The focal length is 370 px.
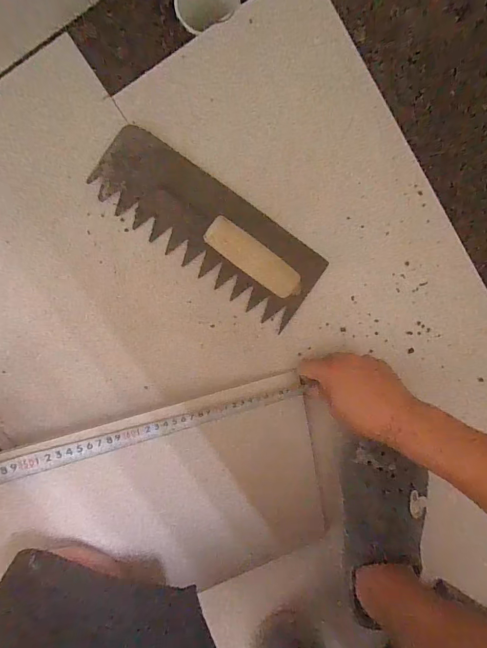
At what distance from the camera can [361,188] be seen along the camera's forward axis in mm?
430

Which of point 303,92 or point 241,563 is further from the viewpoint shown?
point 241,563

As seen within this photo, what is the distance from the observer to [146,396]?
1.511 feet

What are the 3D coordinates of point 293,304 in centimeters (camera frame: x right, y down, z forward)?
(6.0, -2.4, 44.9)

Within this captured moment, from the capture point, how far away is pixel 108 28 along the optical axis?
401 mm

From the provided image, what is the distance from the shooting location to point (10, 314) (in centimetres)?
45.0

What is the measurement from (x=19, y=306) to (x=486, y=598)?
3.523 feet

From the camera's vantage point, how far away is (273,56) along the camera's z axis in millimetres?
411

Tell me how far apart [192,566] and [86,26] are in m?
0.62

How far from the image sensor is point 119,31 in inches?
15.82

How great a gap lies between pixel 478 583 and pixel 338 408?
0.79 m

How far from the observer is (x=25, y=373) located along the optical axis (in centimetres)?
45.7

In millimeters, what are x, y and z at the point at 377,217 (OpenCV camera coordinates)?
(158, -126, 434)

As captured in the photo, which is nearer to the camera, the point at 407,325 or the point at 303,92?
the point at 303,92

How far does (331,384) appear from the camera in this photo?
396 millimetres

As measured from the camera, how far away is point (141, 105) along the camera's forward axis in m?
0.41

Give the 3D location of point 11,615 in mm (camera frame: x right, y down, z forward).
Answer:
(-181, 229, 288)

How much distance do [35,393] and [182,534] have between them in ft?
0.82

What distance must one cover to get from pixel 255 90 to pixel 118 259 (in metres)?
0.25

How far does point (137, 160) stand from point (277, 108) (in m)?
0.17
